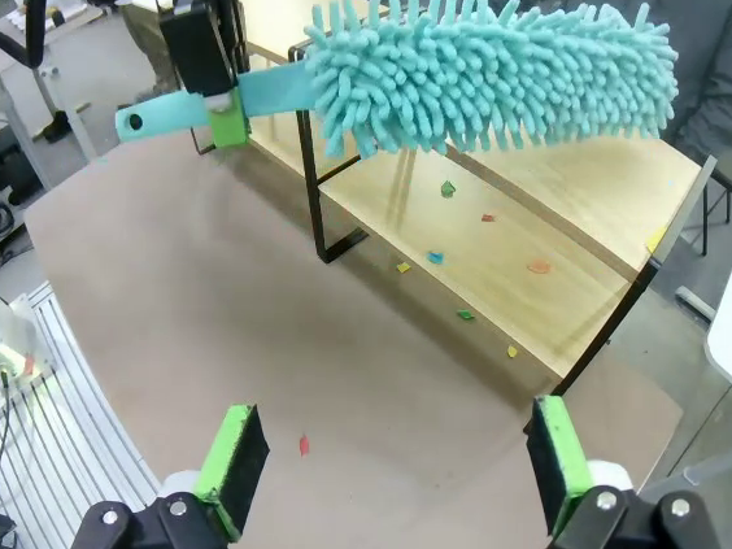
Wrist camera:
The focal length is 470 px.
Seen from the camera, the spot at pixel [640, 404] lies at a depth of 58.3cm.
Seen from the camera, the spot at pixel [689, 257] lies at a depth of 184.6cm.
Seen from the camera, the spot at pixel [151, 133] lies at a depth of 28.6cm.
Seen from the camera, the spot at pixel [609, 413] lies at a depth of 57.8cm.
Seen from the camera, the spot at pixel [74, 408] lies at a depth of 73.6cm.
